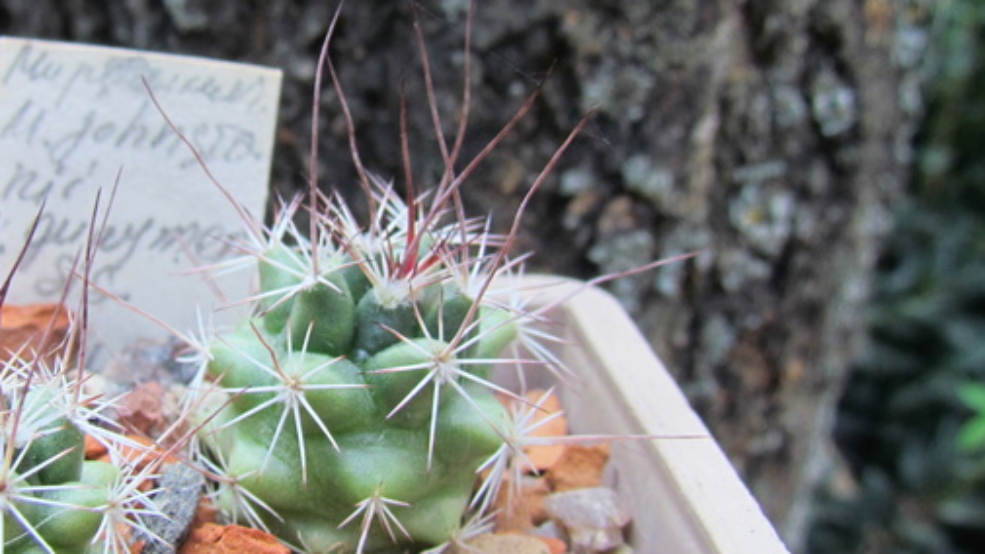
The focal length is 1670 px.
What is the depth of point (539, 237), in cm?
21.7
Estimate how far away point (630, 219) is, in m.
0.215
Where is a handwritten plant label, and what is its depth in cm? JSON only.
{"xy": [149, 166], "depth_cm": 17.8}
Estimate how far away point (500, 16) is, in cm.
20.4
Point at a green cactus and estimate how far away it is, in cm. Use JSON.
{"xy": [369, 383], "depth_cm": 14.5}
